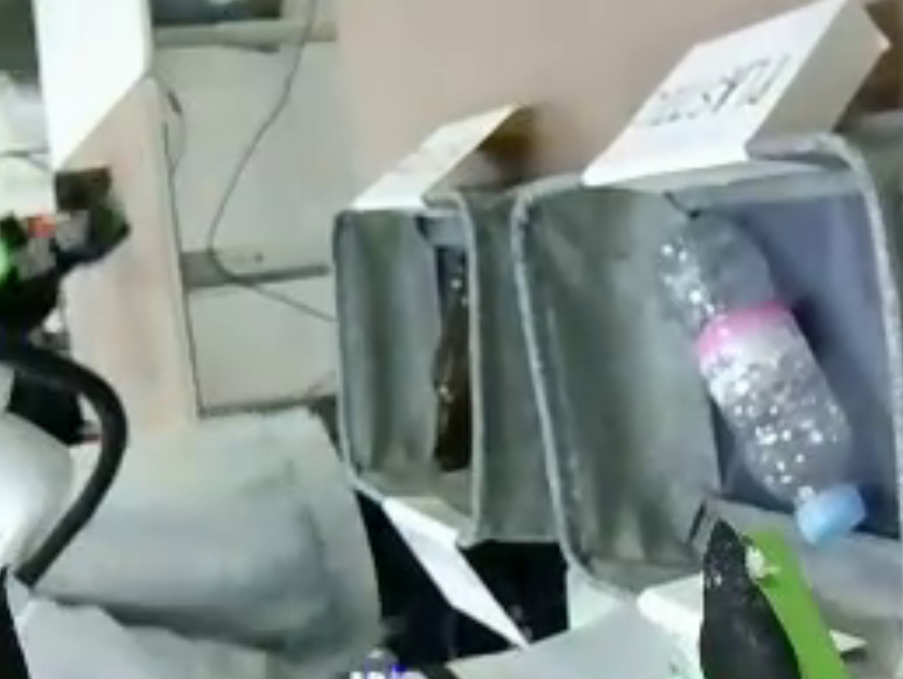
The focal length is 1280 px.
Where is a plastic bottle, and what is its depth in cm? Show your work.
Location: (764, 372)
Edges: (714, 402), (811, 352)
Size in pixels = √((811 - 714)² + (402 - 352)²) = 109 px
True size ≈ 5.2 cm
Distance = focal length × true size / size in pixels = 1280 × 5.2 / 109 = 61.1 cm
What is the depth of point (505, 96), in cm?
84.9
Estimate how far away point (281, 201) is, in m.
2.028
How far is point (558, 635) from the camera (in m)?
0.875
